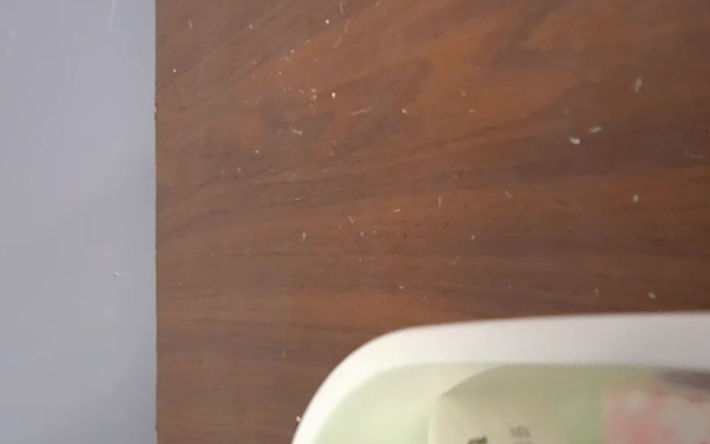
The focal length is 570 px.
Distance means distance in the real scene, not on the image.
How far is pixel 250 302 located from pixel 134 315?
192mm

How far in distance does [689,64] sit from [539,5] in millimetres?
49

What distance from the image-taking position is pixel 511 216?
15.6 centimetres

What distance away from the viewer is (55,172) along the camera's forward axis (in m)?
0.430

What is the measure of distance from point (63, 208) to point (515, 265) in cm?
36.0

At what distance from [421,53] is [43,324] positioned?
330 millimetres

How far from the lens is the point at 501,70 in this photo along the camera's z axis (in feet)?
0.537

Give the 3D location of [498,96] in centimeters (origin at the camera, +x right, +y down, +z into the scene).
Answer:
(4.4, -3.4, 16.4)

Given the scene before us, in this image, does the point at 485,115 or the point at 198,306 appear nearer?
the point at 485,115

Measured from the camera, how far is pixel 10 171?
417 mm

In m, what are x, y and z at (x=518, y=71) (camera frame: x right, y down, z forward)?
(0.048, -0.040, 0.158)

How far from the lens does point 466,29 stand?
17.7 cm

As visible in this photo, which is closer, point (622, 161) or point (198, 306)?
point (622, 161)

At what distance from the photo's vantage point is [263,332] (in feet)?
0.890

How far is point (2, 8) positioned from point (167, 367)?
23.9 centimetres

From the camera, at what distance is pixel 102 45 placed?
0.453m

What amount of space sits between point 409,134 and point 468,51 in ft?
0.110

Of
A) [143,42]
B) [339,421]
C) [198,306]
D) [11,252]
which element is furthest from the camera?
[143,42]

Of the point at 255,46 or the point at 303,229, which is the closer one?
the point at 303,229

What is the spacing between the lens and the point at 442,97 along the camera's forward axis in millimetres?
183

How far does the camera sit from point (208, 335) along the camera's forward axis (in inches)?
12.57

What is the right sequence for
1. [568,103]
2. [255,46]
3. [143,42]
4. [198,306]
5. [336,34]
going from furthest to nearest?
[143,42]
[198,306]
[255,46]
[336,34]
[568,103]

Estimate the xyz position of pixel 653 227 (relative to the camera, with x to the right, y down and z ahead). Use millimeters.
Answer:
(70, 1, 121)
